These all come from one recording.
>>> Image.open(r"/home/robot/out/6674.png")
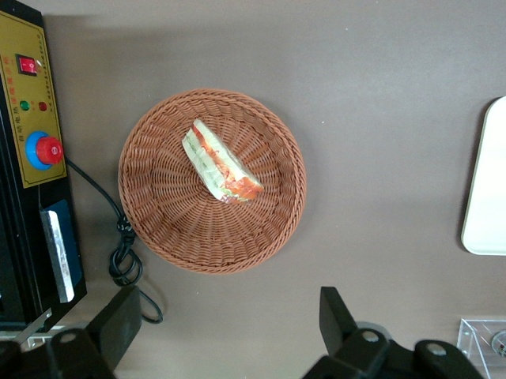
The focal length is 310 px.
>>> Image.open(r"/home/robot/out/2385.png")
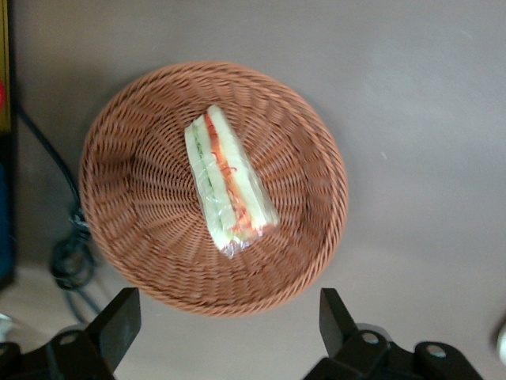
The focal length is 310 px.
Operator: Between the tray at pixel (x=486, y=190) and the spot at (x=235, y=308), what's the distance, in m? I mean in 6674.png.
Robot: ~0.487 m
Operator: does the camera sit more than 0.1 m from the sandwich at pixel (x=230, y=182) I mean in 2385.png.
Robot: yes
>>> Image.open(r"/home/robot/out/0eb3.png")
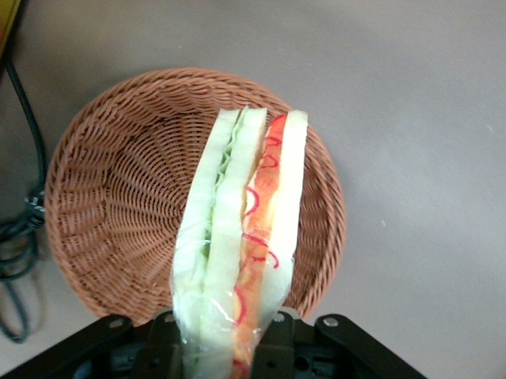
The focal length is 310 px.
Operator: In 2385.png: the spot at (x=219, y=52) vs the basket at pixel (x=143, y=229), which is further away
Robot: the basket at pixel (x=143, y=229)
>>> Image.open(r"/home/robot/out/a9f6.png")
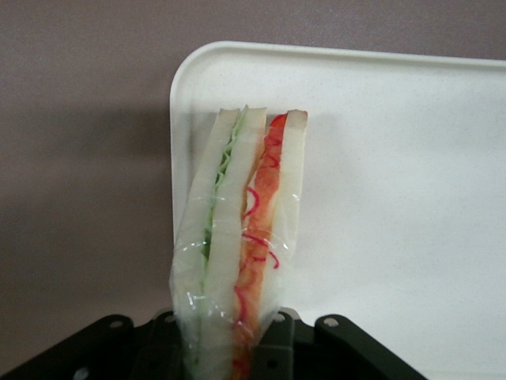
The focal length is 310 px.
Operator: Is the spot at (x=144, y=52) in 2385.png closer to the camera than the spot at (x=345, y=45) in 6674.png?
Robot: yes
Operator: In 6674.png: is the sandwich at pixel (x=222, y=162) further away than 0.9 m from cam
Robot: no
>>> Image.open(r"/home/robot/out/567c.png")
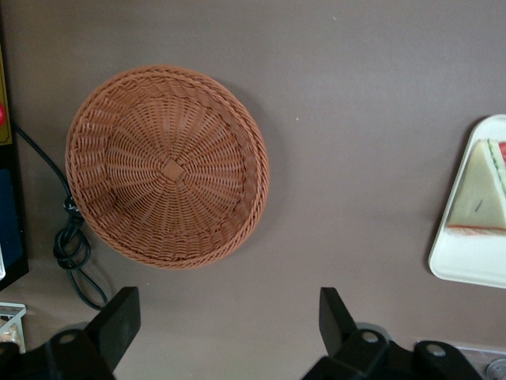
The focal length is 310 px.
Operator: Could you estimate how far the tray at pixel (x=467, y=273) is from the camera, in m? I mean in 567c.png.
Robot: ~0.508 m
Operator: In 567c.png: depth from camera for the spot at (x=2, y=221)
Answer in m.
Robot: ~0.460 m
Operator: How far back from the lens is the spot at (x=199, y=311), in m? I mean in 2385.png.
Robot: ~0.380 m
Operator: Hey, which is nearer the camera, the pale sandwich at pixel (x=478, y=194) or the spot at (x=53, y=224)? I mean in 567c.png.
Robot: the pale sandwich at pixel (x=478, y=194)
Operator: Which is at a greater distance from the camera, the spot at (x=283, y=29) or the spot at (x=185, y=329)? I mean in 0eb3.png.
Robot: the spot at (x=283, y=29)
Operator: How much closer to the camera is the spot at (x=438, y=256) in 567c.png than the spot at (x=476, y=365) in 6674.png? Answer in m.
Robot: 0.095 m
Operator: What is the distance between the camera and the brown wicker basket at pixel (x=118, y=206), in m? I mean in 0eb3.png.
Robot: ~0.341 m
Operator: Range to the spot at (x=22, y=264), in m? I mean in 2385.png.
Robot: ~0.445 m
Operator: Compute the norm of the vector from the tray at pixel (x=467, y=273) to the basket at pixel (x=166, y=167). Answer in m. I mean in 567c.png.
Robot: ~0.520 m
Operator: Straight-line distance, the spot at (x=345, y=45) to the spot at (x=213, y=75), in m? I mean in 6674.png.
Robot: ~0.209 m
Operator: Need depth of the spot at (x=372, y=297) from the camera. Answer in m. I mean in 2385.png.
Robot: ~0.422 m
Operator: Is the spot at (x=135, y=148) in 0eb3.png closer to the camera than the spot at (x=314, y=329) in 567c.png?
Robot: yes
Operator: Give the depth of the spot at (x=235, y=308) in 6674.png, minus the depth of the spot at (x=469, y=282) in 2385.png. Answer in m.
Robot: 0.187 m
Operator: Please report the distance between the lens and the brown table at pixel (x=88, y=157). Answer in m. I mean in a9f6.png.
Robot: ~0.204 m
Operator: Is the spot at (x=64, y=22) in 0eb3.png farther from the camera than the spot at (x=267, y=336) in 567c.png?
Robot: no
